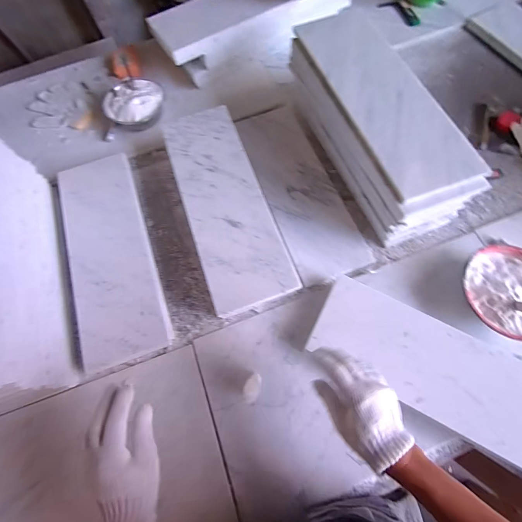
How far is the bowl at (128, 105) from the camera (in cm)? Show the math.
Edge pixels: (102, 102), (163, 102)
Actual span ~ 15.7 cm
Apparent span = 163 - 102 = 61 px
Focal length ~ 280 px
Depth = focal length * actual span / apparent span = 280 * 15.7 / 61 = 72.1 cm
